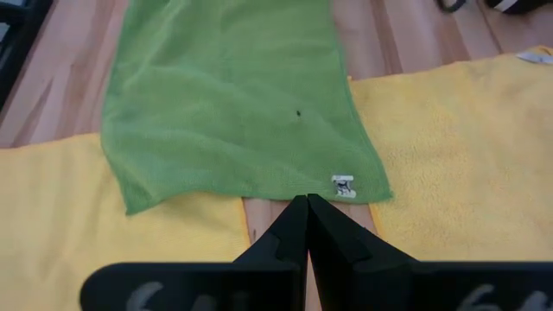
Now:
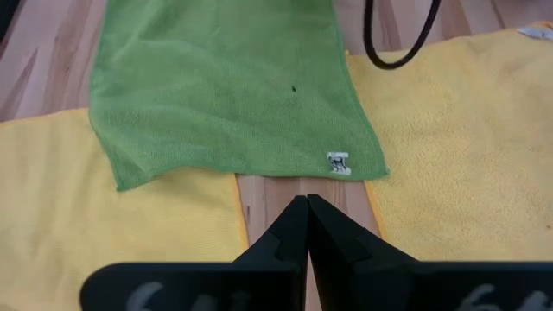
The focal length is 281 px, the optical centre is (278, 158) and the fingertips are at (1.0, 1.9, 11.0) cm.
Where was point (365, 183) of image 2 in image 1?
[370, 206]
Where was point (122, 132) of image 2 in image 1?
[131, 156]
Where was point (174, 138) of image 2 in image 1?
[182, 162]
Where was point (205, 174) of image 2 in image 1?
[212, 199]
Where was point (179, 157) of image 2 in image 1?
[186, 181]
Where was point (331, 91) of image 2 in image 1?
[335, 114]
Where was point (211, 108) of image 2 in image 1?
[217, 132]
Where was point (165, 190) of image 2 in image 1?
[173, 214]
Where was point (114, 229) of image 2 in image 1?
[123, 252]
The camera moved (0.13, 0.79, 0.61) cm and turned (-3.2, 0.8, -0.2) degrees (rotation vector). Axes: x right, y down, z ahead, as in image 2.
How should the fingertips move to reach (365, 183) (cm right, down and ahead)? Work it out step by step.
Same point in image 1: (370, 206)
Lens distortion: small
Without the rotation = (370, 206) rotated by (3.2, -0.8, 0.2) degrees = (365, 190)
Disparity in y = 190 - 183 = 7 px, too small to triangulate
Estimated depth: about 26.9 cm
Right of the camera = (x - centre x) * depth / focal length = (365 - 278) * 26.9 / 281 = 8.3 cm
Down from the camera = (y - centre y) * depth / focal length = (183 - 158) * 26.9 / 281 = 2.4 cm
From the fingertips = (right, down, depth) - fingertips = (8.3, 2.4, 26.9) - (1.0, 1.9, 11.0) = (7.3, 0.5, 15.9) cm
Between the fingers? no
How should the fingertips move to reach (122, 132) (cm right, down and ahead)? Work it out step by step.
Same point in image 1: (131, 156)
Lens distortion: small
Without the rotation = (131, 156) rotated by (3.2, -0.8, 0.2) degrees = (126, 140)
Disparity in y = 140 - 132 = 8 px, too small to triangulate
Estimated depth: about 26.7 cm
Right of the camera: about -15.0 cm
Down from the camera: about -2.5 cm
From the fingertips = (right, down, depth) - fingertips = (-15.0, -2.5, 26.7) - (1.0, 1.9, 11.0) = (-16.0, -4.4, 15.7) cm
Between the fingers? no
